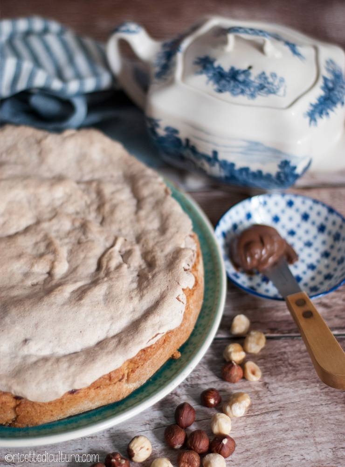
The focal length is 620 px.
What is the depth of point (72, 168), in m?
0.425
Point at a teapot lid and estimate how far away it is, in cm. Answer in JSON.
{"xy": [249, 64], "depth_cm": 42.5}
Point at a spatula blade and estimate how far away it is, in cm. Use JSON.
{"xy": [282, 278], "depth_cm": 41.3}
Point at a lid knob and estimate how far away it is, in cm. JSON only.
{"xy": [253, 37], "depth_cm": 42.1}
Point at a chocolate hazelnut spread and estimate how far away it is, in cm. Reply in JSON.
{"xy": [259, 249], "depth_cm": 42.2}
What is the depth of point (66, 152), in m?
0.430
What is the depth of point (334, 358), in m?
0.352
